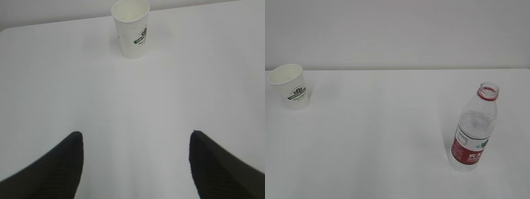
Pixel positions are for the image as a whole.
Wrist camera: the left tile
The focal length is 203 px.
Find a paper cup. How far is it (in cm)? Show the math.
Location: (131, 28)
Opposite edges: (116, 29), (147, 29)
Size in the image = 147 - 116 = 31 px
True size ≈ 6.8 cm
Depth = focal length * true size / size in the image = 203 * 6.8 / 31 = 44.5 cm
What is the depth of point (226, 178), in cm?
7.8
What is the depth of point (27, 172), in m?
0.077
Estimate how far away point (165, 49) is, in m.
0.516
